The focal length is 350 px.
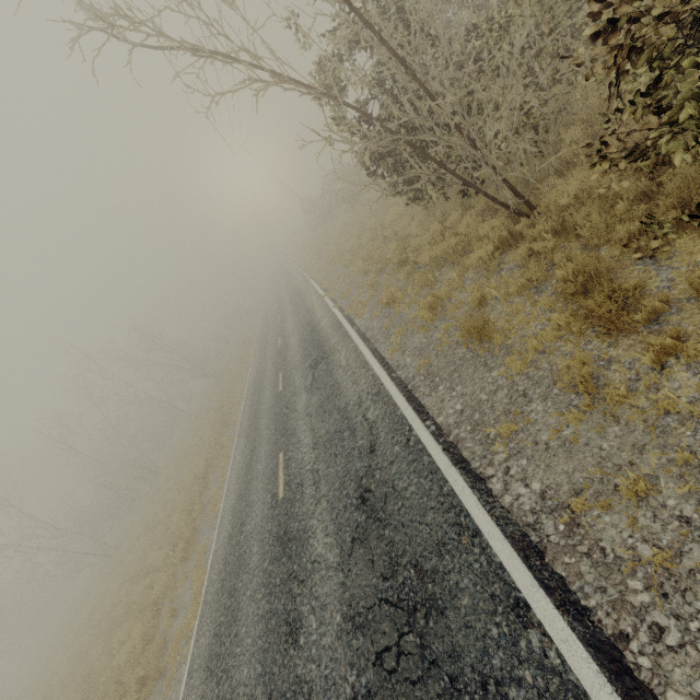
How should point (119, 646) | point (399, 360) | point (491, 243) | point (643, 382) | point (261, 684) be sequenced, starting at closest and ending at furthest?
point (643, 382) → point (261, 684) → point (491, 243) → point (399, 360) → point (119, 646)

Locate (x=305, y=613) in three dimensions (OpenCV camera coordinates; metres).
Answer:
(-0.65, 3.85, 5.12)

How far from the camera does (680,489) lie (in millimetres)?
2787

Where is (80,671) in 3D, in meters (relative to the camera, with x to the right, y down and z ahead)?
(-11.36, 13.52, 14.74)

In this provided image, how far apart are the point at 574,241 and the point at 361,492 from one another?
526cm

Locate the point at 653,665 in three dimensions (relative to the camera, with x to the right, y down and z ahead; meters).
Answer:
(2.06, 2.14, 2.37)

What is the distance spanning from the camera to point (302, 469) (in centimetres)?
794

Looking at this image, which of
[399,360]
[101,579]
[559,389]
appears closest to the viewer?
[559,389]

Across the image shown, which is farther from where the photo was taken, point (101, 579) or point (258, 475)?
point (101, 579)

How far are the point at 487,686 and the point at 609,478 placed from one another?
6.77 feet

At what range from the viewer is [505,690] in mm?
2799

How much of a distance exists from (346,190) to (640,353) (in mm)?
26757

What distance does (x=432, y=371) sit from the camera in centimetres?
647

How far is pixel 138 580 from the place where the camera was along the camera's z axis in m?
14.5

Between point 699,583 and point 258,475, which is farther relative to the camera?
point 258,475

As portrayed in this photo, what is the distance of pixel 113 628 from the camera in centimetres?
1442

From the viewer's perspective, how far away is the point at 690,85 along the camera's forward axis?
8.52ft

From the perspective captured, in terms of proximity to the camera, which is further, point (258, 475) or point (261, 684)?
point (258, 475)

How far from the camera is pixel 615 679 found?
2406mm

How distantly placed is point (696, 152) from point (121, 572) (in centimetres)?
2724
